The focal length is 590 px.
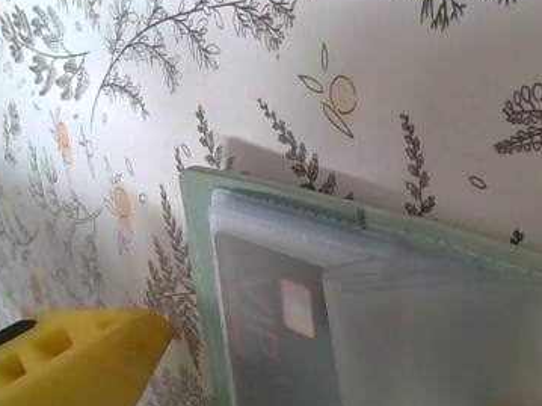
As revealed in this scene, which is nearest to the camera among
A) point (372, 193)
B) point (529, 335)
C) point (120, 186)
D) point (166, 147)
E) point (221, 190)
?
point (529, 335)

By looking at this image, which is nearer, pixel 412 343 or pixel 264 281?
pixel 412 343

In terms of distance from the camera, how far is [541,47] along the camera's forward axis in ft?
0.253

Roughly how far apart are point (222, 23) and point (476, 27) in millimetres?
72

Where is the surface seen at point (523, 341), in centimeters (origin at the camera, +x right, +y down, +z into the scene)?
(3.8, 2.1, 8.5)

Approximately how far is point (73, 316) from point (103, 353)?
0.017m

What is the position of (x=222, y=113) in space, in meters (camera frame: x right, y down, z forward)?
(-0.012, -0.022, 0.149)

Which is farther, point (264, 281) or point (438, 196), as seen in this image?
point (264, 281)

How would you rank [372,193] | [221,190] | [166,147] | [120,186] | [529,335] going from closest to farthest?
[529,335], [372,193], [221,190], [166,147], [120,186]

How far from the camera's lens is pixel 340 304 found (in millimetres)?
101

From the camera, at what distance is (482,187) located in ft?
0.294

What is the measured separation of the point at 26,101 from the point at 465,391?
0.258 metres

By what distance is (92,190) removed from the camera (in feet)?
0.790

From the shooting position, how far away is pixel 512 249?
8.5 cm

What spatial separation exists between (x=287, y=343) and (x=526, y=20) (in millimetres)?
77

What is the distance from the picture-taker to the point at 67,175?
262mm

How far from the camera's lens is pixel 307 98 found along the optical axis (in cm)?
12.1

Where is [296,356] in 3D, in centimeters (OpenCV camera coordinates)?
(0.5, 3.2, 12.1)

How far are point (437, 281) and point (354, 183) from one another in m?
0.031

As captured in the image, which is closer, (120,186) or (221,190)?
(221,190)

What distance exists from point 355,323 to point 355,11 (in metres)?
0.055

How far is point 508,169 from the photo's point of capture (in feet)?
0.279

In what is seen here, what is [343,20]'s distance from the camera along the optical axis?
0.108 meters
